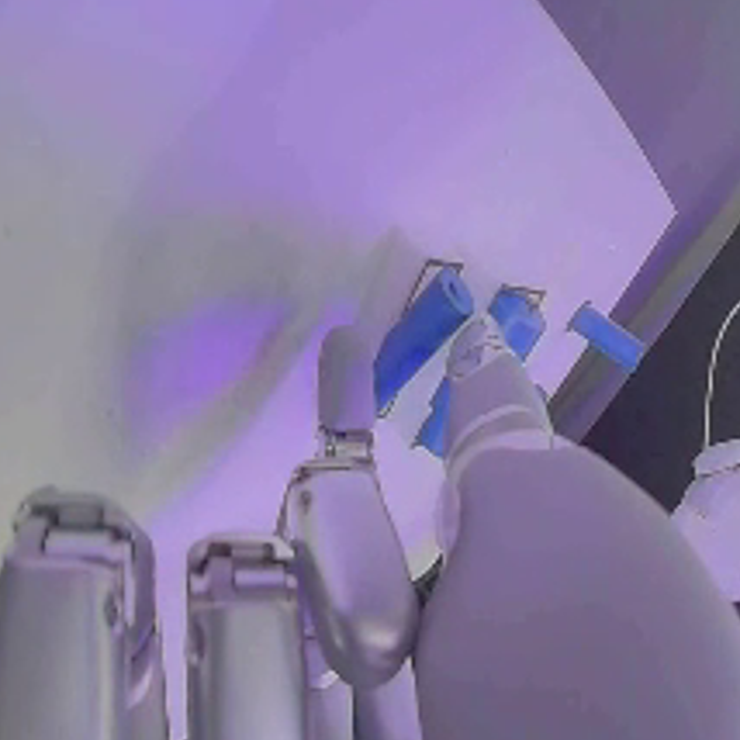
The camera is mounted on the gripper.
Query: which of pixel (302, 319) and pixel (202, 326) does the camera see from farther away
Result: Pixel (302, 319).
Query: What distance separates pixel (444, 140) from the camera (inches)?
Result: 5 in.
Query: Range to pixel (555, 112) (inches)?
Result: 6 in.
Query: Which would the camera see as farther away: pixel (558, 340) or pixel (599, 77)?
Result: Pixel (558, 340).
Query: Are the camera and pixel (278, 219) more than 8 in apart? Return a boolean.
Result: False
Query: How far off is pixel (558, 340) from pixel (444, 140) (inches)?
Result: 7 in.
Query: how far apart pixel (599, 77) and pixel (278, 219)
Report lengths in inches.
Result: 5 in.
